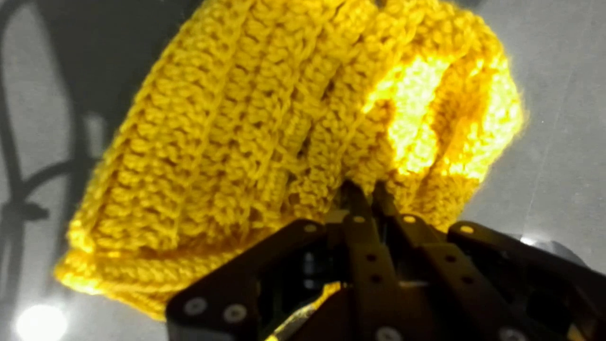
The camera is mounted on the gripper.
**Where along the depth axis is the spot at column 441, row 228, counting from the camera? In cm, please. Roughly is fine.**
15

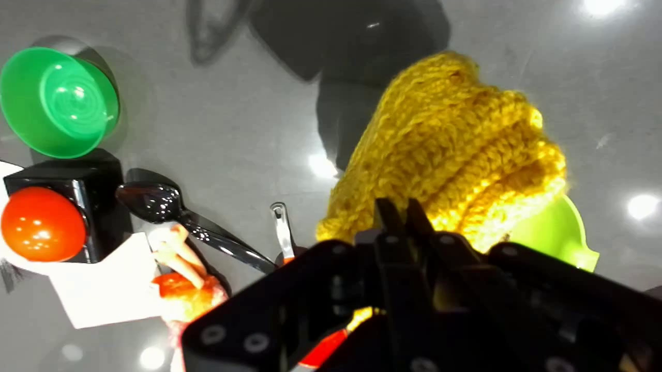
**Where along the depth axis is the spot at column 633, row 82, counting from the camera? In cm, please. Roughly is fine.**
42

